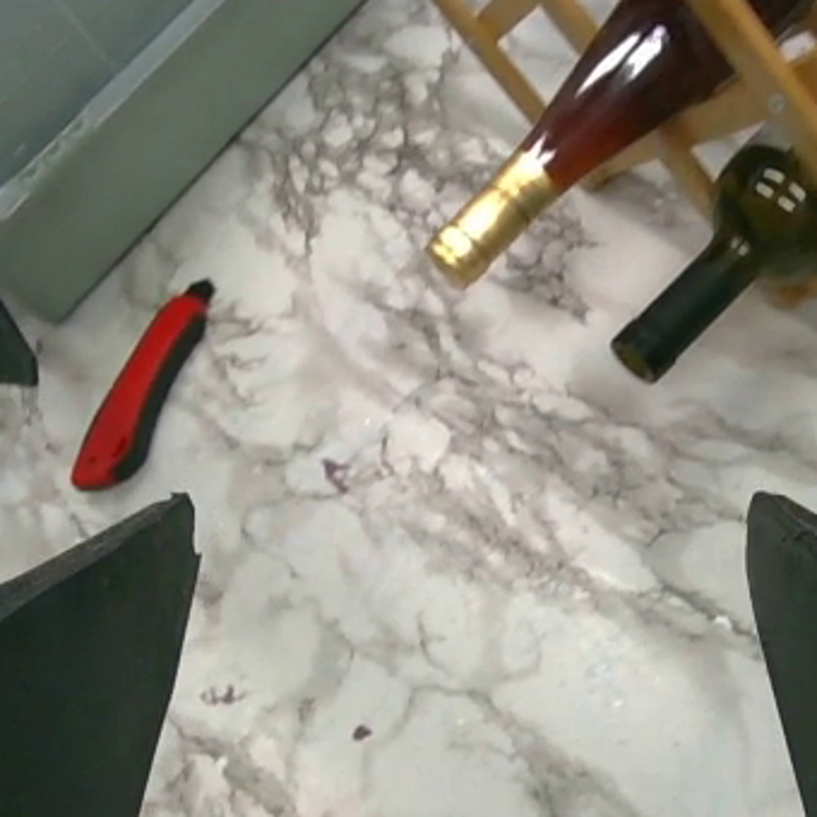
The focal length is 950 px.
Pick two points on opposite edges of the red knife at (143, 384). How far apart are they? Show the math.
Actual size ≈ 14.6 cm
Endpoints: (96, 488), (189, 287)
Apparent size = √((189 − 96)² + (488 − 287)²) = 221 px
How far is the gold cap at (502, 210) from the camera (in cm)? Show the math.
Actual size ≈ 6.4 cm
Endpoints: (442, 271), (542, 171)
Apparent size = √((542 − 442)² + (271 − 171)²) = 141 px
Distance from the camera = focal length × actual size / apparent size = 950 × 6.4 / 141 = 43.1 cm
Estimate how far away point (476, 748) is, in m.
0.454
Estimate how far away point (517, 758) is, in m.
0.447
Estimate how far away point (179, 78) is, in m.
0.627
